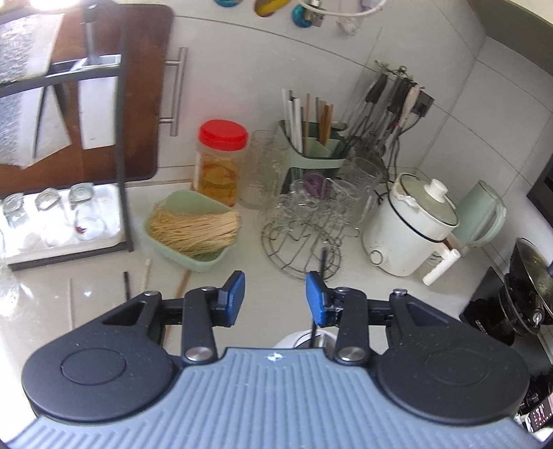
The point at column 402, row 91 is how far from the camera in inches?
Answer:
I'd estimate 20.2 inches.
Looking at this photo, what's the depth of the point at column 99, row 180 in inches?
Answer:
It's roughly 14.3 inches from the lens.
Depth of the point at column 260, row 198 from the viewer in inches?
Answer:
It's roughly 22.2 inches from the lens.
Range to the point at column 172, row 27 in inches?
Answer:
Approximately 12.5 inches.
the depth at the point at column 321, row 139 in inches?
Answer:
Somewhere near 22.1 inches.
What's the depth of the point at column 442, row 122 in this frame in inches?
Answer:
Around 36.0 inches.
What distance separates the point at column 350, row 87 from the camera in inches?
Answer:
The depth is 23.2 inches.
What's the length of the vector from the point at column 402, row 91 to the point at column 442, row 122 in inches?
Answer:
I'd say 23.6 inches.
